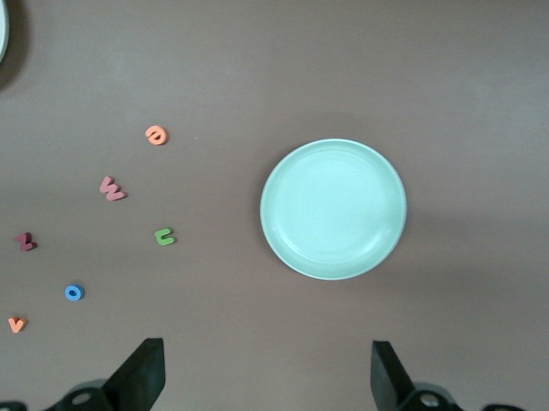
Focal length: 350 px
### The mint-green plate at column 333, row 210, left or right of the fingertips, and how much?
right by 7.0 cm

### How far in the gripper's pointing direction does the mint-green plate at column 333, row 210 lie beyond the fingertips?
around 34.5 cm

